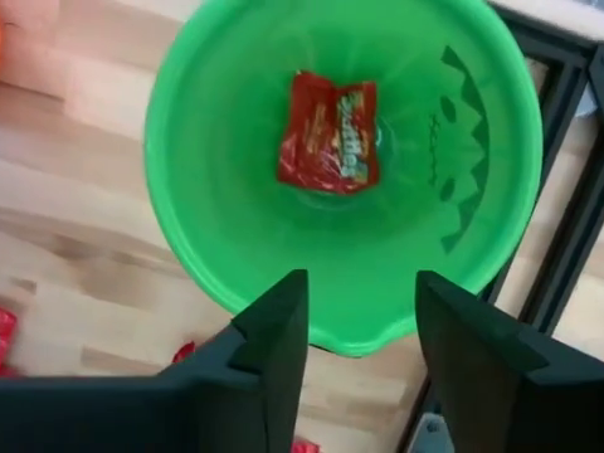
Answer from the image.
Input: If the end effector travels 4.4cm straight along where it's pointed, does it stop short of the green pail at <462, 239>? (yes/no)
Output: Yes.
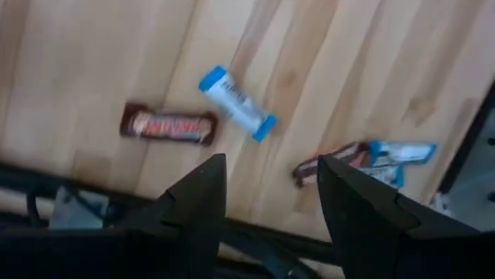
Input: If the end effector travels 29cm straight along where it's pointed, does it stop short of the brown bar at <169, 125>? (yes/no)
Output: No.
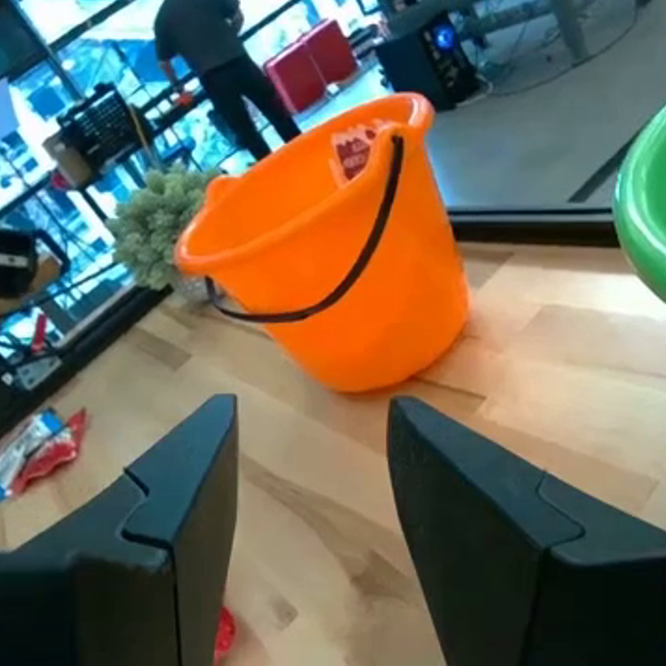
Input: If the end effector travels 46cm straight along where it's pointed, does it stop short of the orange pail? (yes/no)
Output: No.
